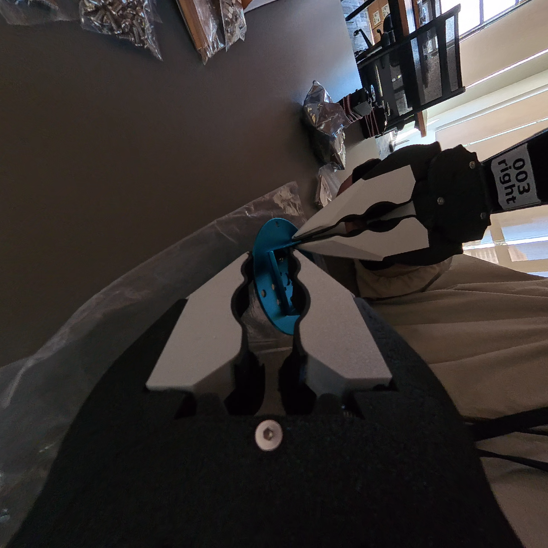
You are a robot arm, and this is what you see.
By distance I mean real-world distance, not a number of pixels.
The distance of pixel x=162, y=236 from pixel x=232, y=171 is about 8 centimeters.
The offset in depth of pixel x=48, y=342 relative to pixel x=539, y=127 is -279 centimeters.
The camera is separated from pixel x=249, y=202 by 18 centimeters.
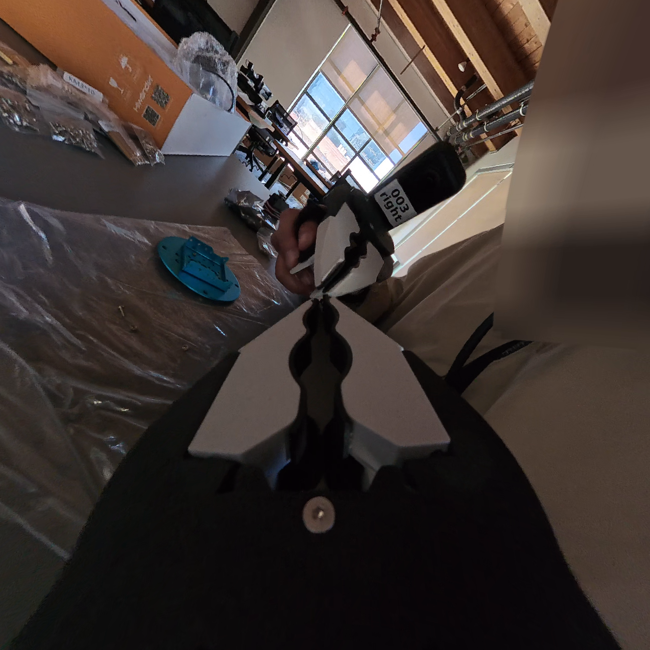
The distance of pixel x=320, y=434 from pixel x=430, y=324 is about 20 centimeters.
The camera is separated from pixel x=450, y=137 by 499 centimeters.
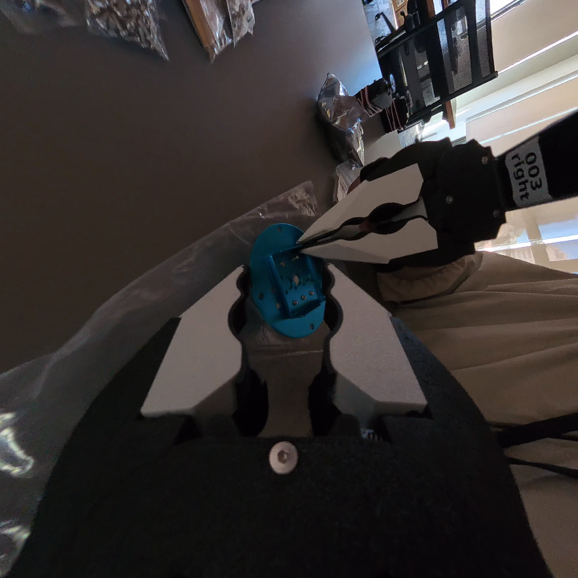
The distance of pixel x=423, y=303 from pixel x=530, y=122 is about 454 centimeters.
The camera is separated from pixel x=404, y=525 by 4 centimeters.
